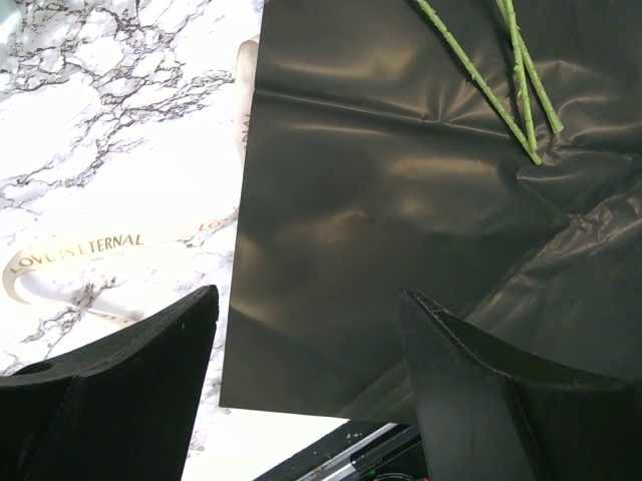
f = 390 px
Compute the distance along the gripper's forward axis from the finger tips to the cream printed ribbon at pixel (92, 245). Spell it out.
twelve centimetres
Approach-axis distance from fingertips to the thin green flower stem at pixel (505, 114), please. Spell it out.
nineteen centimetres
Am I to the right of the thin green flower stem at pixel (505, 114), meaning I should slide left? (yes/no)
no
